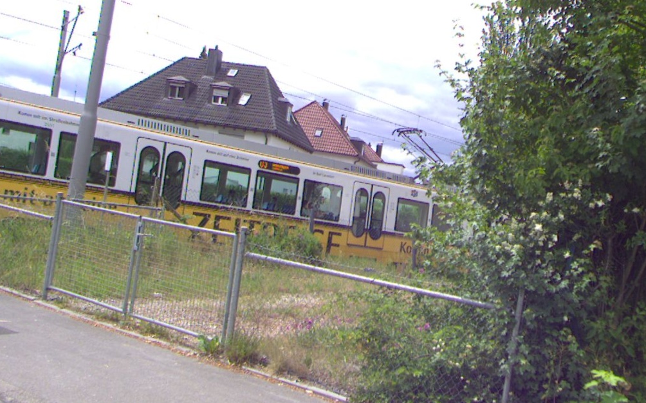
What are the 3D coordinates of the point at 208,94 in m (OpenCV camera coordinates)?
(-7.59, -6.88, 43.91)

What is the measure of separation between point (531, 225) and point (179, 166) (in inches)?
590

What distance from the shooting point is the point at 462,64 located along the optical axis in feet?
14.6

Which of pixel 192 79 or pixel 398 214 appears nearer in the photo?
pixel 398 214

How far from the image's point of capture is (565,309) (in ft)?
13.7

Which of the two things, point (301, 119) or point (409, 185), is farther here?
point (301, 119)

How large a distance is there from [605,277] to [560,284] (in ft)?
1.17

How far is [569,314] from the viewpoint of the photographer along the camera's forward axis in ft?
13.6

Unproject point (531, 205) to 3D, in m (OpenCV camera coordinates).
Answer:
(1.61, 0.03, 4.76)

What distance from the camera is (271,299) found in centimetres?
983

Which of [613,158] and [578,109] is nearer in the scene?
[613,158]

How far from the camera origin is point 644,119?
148 inches

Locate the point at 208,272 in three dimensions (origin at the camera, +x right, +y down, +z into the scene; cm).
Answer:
(-195, 119, 1125)

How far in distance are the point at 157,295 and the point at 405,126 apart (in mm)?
16852

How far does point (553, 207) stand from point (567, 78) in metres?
0.87

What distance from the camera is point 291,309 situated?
867 cm

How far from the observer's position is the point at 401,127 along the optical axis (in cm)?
2413

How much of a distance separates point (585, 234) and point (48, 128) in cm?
1554

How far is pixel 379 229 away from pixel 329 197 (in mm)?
2505

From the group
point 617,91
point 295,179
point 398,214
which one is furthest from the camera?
point 398,214

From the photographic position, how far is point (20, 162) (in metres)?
18.9

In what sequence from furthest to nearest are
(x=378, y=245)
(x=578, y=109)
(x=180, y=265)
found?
(x=378, y=245) → (x=180, y=265) → (x=578, y=109)

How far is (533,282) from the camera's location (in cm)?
421
